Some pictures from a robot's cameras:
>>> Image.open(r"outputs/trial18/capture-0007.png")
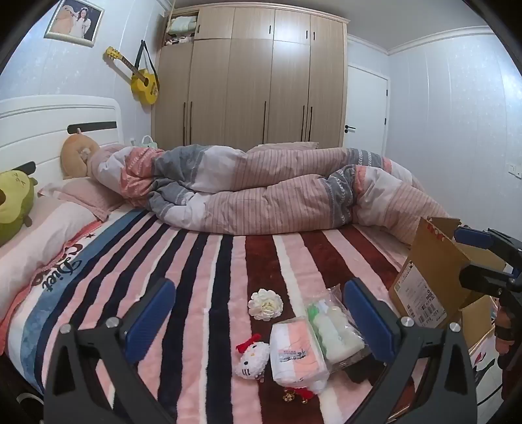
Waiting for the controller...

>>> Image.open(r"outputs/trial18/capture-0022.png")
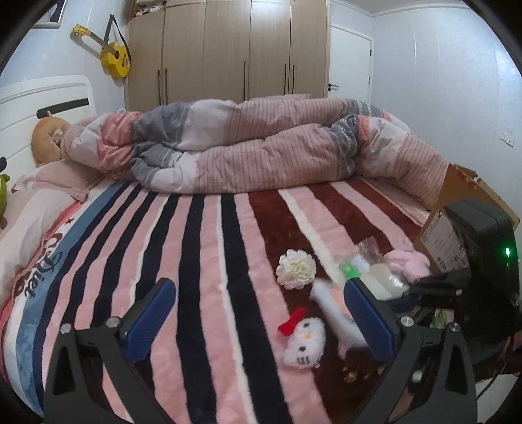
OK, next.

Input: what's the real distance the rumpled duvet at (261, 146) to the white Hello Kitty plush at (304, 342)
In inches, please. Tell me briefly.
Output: It's about 18.5 inches.
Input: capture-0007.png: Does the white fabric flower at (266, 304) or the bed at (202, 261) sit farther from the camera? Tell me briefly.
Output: The bed is further away.
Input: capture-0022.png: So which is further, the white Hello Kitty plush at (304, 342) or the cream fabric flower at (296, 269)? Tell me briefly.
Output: The cream fabric flower, I'd say.
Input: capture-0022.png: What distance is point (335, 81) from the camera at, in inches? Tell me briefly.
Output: Point (335, 81) sits about 83.7 inches away.
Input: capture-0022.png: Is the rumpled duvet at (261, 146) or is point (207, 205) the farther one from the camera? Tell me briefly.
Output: That's the rumpled duvet at (261, 146).
